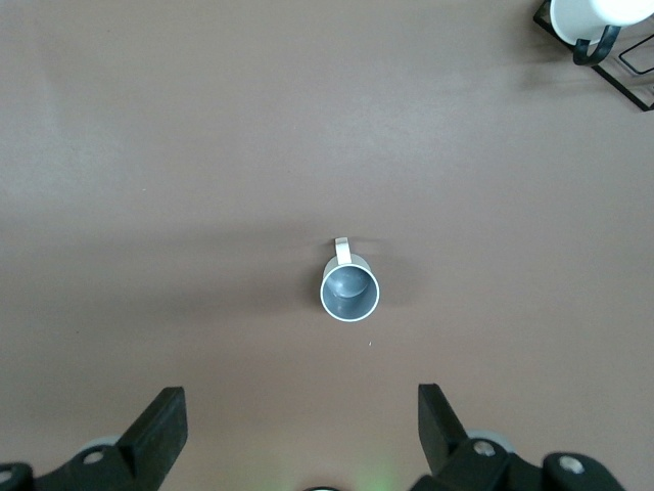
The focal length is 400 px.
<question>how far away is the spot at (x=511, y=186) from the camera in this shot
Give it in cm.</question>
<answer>60.7 centimeters.</answer>
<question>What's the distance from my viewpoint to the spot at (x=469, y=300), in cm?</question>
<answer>64.3 centimeters.</answer>
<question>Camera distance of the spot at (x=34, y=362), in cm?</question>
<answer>67.7 centimeters.</answer>
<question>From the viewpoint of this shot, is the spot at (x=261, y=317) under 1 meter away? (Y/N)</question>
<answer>Y.</answer>
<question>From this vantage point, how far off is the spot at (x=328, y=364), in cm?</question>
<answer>66.9 centimeters.</answer>
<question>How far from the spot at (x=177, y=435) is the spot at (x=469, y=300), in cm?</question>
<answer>57.6 centimeters.</answer>
